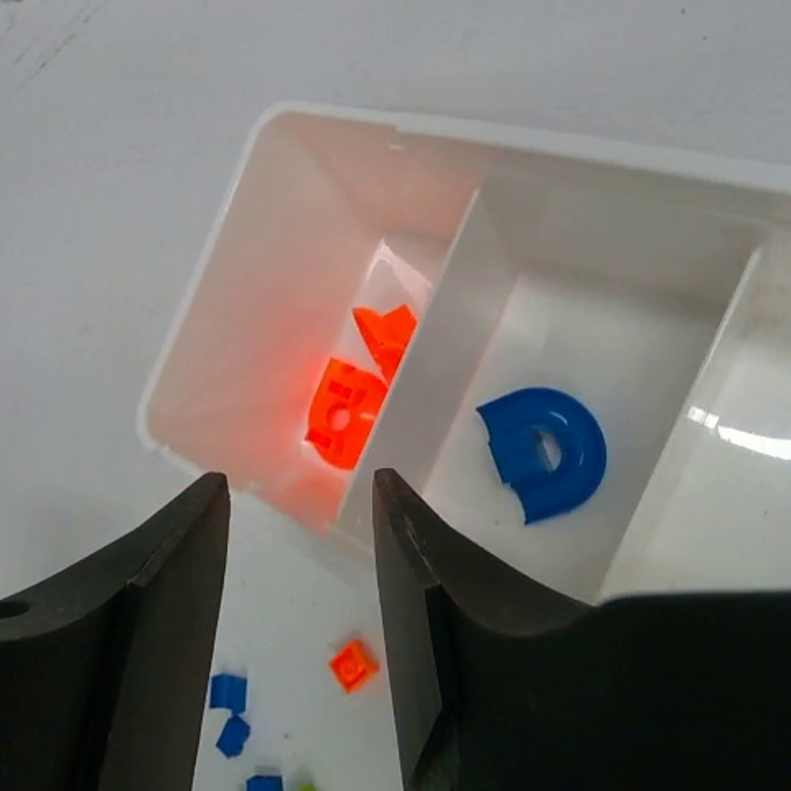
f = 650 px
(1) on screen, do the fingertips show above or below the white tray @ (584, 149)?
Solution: below
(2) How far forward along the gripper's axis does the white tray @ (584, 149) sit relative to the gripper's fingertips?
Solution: approx. 8.5 cm
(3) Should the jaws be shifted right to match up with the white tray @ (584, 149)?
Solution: yes
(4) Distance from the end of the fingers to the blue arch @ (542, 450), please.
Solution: approx. 12.9 cm
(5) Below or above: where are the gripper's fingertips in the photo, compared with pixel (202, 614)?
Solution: above
